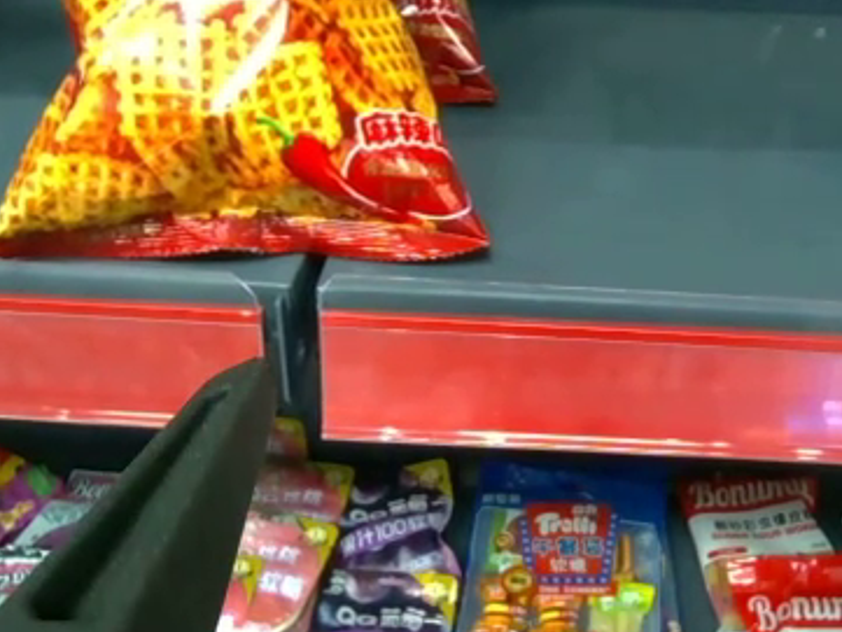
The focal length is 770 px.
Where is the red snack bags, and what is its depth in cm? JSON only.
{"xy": [239, 131], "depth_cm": 19.2}
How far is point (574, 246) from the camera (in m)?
0.224
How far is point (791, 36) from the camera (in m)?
0.357
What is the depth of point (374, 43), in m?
0.206
